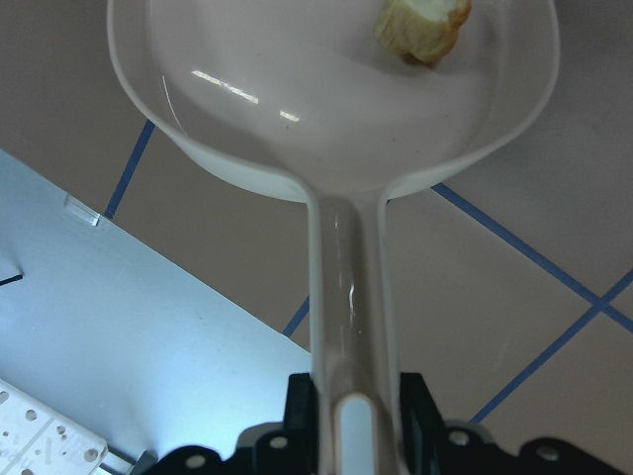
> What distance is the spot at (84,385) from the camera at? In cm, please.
About 156.8 cm.
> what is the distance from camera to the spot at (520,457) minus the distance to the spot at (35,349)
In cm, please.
About -144.4 cm.
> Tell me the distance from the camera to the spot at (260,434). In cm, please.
About 12.1 cm.
